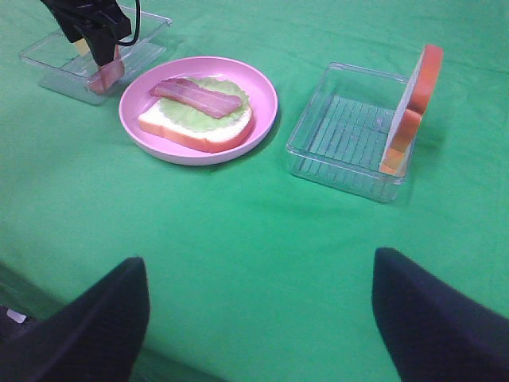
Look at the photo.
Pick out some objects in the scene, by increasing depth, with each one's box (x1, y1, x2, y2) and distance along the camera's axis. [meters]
1. bread slice: [379, 45, 444, 176], 0.407 m
2. bread slice: [138, 78, 254, 153], 0.493 m
3. green lettuce leaf: [158, 77, 249, 132], 0.500 m
4. bacon strip: [150, 78, 243, 119], 0.509 m
5. pink plate: [119, 57, 278, 166], 0.539 m

